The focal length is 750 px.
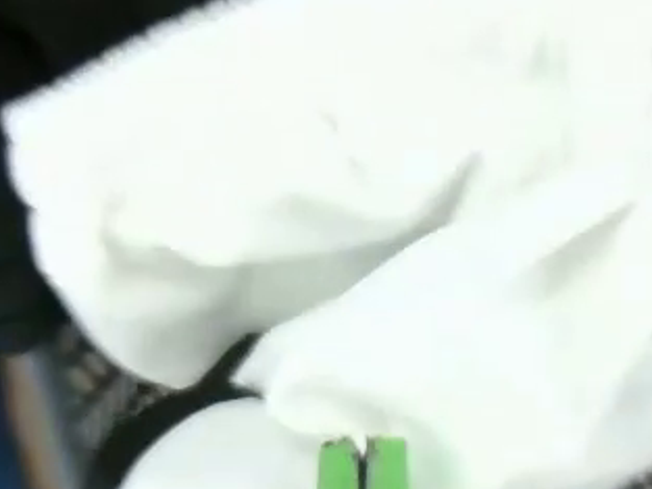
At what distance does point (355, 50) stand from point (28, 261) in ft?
0.339

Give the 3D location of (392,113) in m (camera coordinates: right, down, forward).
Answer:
(0.016, -0.033, 0.188)

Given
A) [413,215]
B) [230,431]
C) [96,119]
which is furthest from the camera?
[230,431]

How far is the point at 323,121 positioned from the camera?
190mm

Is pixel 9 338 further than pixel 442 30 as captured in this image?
Yes

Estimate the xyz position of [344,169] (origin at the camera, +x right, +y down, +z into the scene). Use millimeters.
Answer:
(5, -19, 194)

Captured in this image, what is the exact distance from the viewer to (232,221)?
0.662ft

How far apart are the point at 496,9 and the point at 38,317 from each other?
14.8 centimetres

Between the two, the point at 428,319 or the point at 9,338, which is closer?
the point at 428,319

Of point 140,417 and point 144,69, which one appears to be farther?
point 140,417

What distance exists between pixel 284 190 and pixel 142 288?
50 mm

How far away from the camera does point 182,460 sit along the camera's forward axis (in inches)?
8.84

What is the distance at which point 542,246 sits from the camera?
181 millimetres

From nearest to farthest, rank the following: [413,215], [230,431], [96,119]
[96,119] < [413,215] < [230,431]

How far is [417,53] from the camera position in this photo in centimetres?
18.3

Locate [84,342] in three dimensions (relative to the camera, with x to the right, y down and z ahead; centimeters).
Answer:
(-7.5, 2.9, 22.4)

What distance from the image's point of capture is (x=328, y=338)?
0.623 ft

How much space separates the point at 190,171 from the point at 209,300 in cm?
4.6

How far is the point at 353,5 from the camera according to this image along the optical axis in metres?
0.179

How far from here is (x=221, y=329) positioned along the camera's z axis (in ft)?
0.765

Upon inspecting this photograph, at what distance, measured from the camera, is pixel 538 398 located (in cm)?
18.5

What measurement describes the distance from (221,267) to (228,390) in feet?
0.138

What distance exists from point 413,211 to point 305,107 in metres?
0.040
